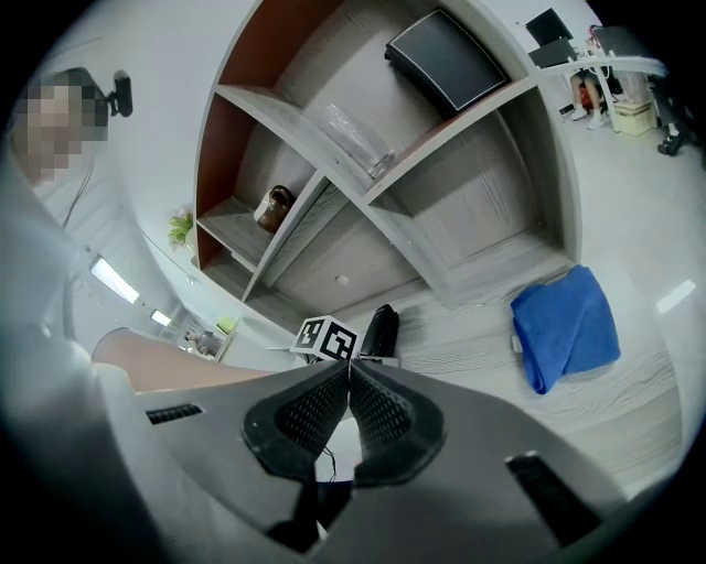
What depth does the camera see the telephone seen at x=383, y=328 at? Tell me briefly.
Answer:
The telephone seen at x=383, y=328 appears at a camera distance of 357 mm.
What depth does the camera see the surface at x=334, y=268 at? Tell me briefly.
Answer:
The surface at x=334, y=268 appears at a camera distance of 522 mm.
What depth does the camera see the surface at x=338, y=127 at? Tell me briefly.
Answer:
The surface at x=338, y=127 appears at a camera distance of 214 mm.
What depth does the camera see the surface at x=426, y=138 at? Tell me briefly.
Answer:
The surface at x=426, y=138 appears at a camera distance of 164 mm.
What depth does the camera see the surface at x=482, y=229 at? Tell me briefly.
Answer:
The surface at x=482, y=229 appears at a camera distance of 303 mm.
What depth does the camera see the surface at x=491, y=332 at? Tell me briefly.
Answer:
The surface at x=491, y=332 appears at a camera distance of 228 mm.
